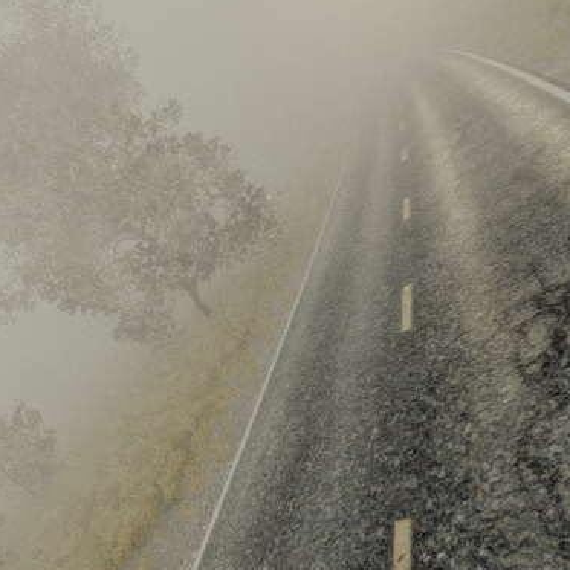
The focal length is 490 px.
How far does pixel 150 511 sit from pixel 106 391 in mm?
20099

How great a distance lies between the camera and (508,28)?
24.1 metres

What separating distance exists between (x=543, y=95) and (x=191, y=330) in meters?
14.8

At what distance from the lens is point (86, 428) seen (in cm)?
2433

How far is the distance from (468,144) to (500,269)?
7.10 m

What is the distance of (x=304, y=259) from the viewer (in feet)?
58.4

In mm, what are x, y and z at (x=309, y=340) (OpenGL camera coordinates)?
(460, -1216, -10557)

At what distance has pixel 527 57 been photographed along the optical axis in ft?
56.5

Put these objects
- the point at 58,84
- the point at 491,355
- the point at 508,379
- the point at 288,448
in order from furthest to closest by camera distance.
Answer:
the point at 58,84 > the point at 288,448 > the point at 491,355 > the point at 508,379

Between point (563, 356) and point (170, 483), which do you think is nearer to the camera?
point (563, 356)

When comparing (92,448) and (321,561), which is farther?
(92,448)

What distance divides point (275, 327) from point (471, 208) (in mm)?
6004

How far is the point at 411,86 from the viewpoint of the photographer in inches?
1264

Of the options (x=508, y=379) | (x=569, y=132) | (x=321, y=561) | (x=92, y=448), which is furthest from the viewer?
(x=92, y=448)

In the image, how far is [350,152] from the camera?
101ft

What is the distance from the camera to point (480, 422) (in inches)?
201

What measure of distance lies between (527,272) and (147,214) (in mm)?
12851

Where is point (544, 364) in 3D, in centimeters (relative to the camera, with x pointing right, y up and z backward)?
(252, -82, -521)

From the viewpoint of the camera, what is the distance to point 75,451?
70.4 feet

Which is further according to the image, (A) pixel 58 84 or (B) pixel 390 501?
(A) pixel 58 84

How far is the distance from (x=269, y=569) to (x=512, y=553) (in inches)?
111

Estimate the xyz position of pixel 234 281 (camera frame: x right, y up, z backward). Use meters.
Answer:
(-2.58, 0.07, -23.78)

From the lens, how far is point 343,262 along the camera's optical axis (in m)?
13.3
